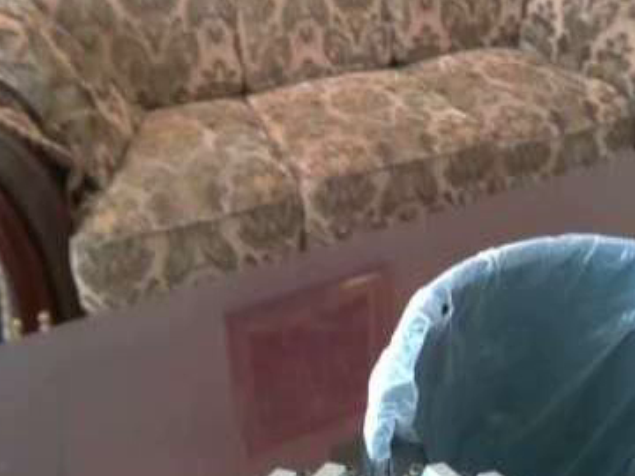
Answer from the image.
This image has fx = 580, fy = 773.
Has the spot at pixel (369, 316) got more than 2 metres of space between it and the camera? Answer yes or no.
No.

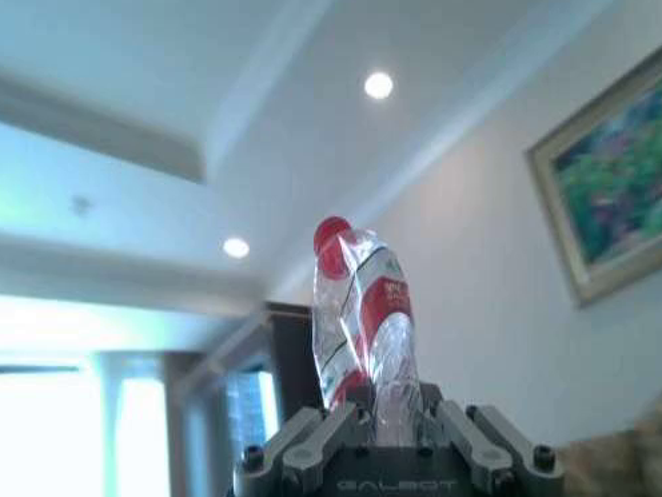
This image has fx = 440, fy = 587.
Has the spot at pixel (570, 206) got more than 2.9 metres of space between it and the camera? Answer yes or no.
No.

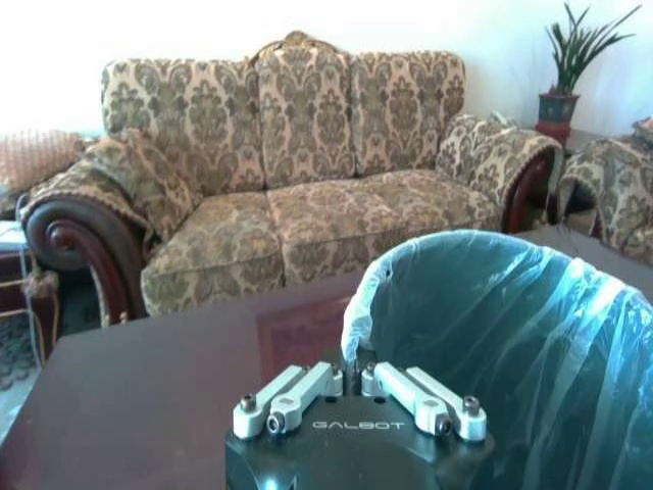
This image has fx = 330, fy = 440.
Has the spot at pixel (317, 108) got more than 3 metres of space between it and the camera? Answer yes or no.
No.

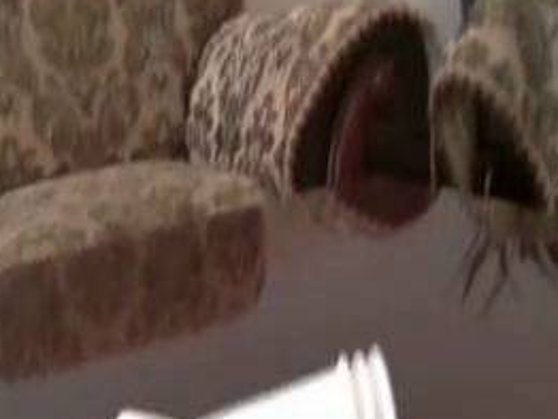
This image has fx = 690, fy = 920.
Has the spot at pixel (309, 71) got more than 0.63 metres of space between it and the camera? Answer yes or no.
Yes.

